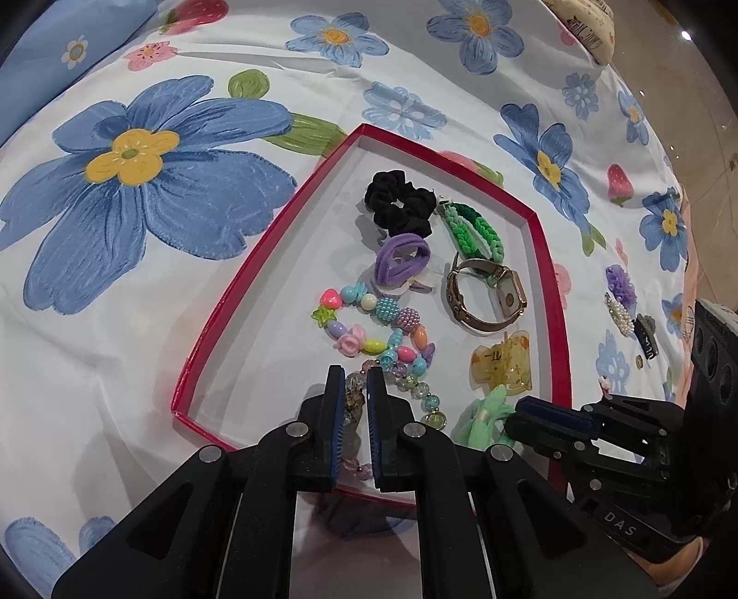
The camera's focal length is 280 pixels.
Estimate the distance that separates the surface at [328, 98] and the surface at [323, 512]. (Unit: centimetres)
37.0 centimetres
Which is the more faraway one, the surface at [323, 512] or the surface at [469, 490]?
The surface at [323, 512]
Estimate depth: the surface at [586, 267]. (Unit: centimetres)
29.7 centimetres
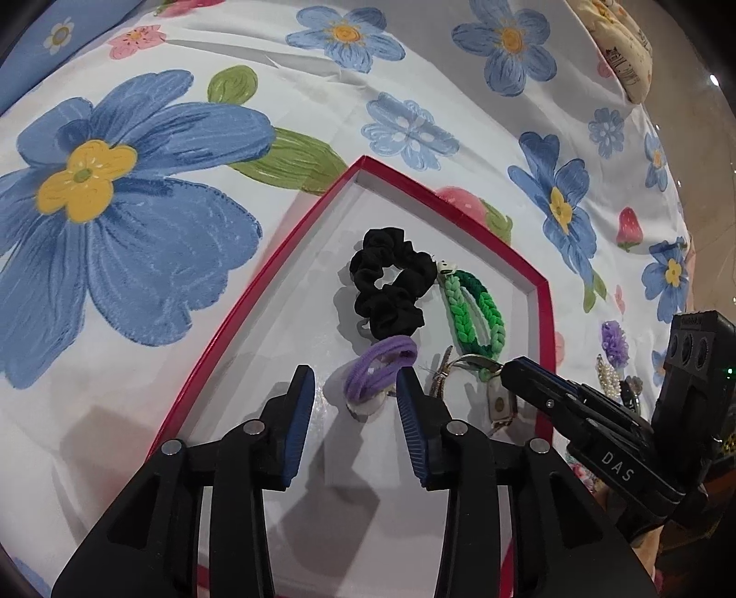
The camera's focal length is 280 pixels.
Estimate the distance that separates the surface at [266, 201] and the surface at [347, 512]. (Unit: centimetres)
18.5 centimetres
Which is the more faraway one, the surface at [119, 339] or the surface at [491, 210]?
The surface at [491, 210]
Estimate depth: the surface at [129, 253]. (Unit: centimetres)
11.7 centimetres
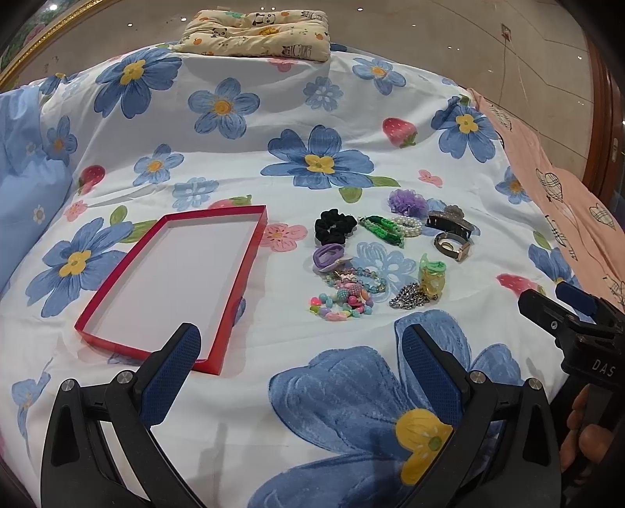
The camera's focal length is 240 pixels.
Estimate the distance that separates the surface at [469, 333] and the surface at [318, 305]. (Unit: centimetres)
17.5 centimetres
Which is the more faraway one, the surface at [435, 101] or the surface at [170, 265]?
The surface at [435, 101]
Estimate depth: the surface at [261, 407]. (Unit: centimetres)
14.9 centimetres
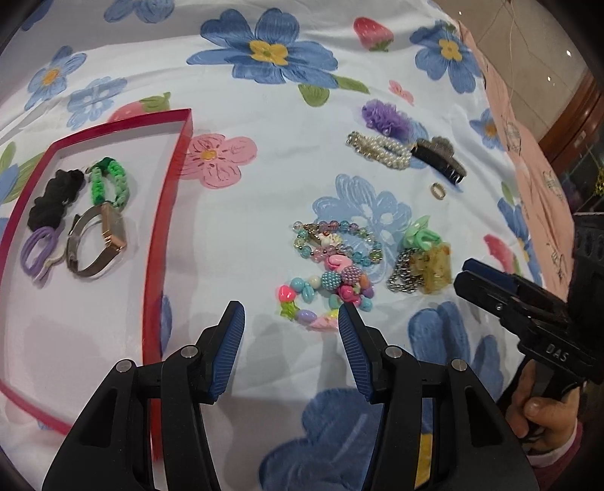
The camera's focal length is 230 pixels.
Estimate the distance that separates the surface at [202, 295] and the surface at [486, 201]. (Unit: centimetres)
46.3 centimetres
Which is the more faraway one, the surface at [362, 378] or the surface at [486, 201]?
The surface at [486, 201]
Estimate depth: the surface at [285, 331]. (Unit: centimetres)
14.2 centimetres
